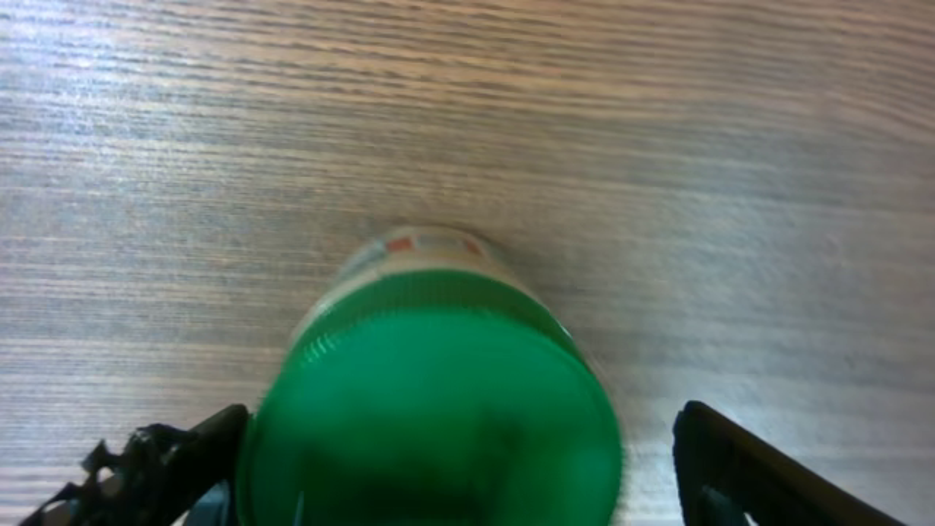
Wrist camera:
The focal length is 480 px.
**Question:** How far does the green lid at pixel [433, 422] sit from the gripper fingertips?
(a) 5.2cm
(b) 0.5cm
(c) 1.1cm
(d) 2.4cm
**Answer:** d

